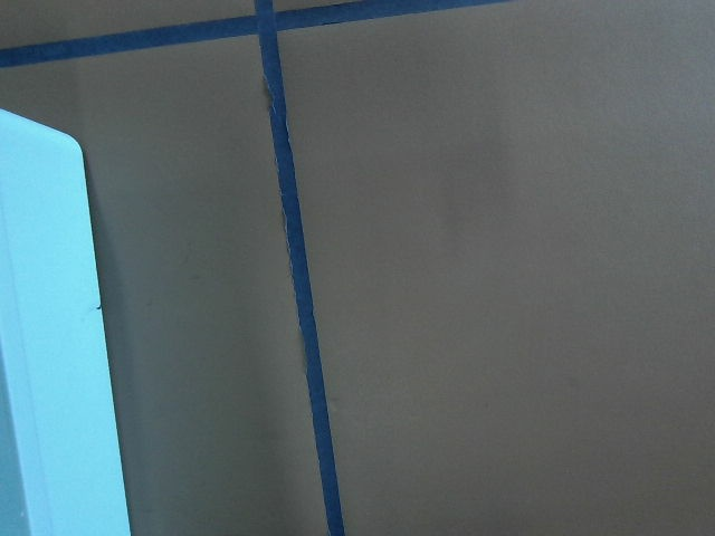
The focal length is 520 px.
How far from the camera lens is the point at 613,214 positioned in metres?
0.306

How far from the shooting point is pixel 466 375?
319 millimetres

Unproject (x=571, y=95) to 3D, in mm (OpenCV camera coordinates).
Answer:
(122, -98, 297)

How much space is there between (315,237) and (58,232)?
134 millimetres

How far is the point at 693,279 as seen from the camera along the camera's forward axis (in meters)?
0.312

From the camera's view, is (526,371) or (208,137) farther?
(526,371)

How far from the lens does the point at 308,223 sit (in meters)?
0.306

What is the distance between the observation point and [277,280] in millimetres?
310

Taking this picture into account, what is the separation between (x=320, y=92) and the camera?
0.295m

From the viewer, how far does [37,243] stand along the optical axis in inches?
9.48

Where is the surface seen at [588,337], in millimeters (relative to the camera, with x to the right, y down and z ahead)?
(140, 44, 316)

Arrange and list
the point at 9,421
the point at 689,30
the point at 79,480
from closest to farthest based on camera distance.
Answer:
the point at 9,421 → the point at 79,480 → the point at 689,30

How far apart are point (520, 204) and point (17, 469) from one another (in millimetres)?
282

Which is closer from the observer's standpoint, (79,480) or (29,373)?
(29,373)

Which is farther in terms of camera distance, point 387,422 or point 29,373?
point 387,422

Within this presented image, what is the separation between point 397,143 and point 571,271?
5.11 inches

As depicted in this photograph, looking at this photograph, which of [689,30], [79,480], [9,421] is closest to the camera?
[9,421]

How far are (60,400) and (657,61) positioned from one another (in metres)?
0.367

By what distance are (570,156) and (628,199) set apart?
0.043m

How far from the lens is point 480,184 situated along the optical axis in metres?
0.303

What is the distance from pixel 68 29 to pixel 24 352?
0.184m

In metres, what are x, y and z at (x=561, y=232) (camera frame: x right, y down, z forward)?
(0.120, -0.020, 0.307)

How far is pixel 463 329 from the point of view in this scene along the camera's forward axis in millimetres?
315
